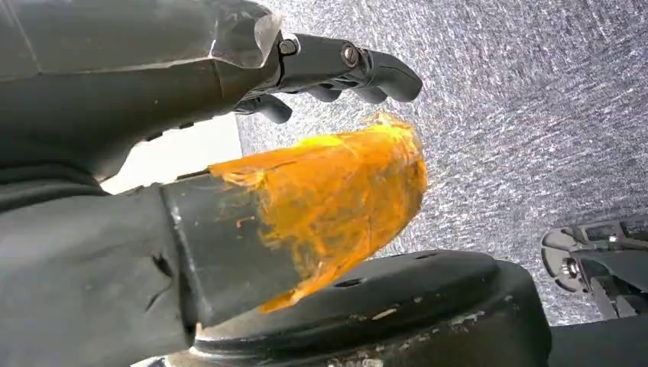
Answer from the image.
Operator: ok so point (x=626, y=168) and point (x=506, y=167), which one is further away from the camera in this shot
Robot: Point (x=506, y=167)
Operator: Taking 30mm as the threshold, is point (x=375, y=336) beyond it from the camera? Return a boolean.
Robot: True
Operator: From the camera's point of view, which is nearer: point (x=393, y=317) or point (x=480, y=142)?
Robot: Point (x=393, y=317)
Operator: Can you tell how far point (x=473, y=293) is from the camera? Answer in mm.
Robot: 69mm
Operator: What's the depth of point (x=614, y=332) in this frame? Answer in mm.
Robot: 129mm
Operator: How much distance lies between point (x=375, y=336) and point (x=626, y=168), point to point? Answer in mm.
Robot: 505mm
